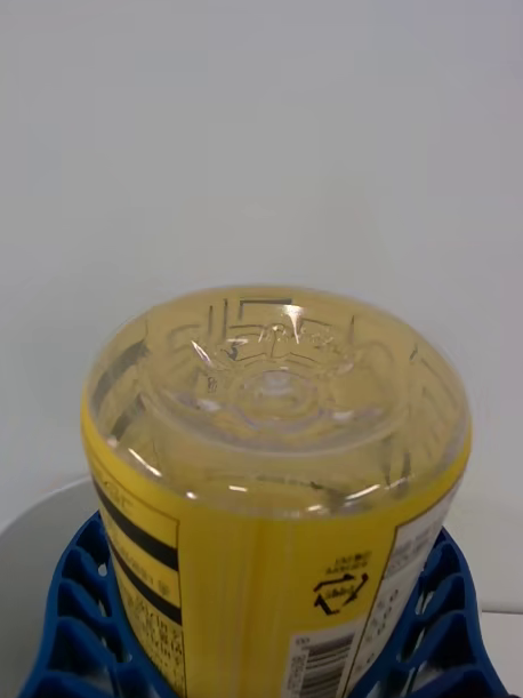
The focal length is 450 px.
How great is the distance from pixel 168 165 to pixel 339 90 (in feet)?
0.371

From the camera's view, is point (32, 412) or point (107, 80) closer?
point (107, 80)

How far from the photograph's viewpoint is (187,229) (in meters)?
0.303

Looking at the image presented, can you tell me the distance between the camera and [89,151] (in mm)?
287

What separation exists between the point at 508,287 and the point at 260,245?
0.554 ft

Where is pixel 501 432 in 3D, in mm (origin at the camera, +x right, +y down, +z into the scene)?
(195, 68, 364)

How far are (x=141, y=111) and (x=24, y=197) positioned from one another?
0.101m

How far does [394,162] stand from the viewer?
0.272m

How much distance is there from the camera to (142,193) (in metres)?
0.293

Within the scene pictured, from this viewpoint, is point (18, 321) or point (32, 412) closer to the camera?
point (18, 321)

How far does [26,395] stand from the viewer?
1.338 feet

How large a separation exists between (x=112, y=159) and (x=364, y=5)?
172mm

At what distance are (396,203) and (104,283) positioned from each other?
0.697 ft

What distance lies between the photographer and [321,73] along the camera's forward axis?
257 mm

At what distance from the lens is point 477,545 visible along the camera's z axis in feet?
1.448

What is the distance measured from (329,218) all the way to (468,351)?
0.471 ft

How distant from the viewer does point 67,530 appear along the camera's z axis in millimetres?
457

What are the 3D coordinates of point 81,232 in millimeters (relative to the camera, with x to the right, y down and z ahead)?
(-126, -82, 311)

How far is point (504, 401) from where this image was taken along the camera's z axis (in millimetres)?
348

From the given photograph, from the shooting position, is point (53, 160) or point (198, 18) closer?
point (198, 18)

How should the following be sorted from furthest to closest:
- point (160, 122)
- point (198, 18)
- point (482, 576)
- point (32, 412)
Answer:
point (482, 576), point (32, 412), point (160, 122), point (198, 18)

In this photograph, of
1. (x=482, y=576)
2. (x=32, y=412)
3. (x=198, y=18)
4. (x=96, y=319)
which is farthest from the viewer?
(x=482, y=576)

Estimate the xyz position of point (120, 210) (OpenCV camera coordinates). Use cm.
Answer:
(-9.5, -9.3, 30.0)
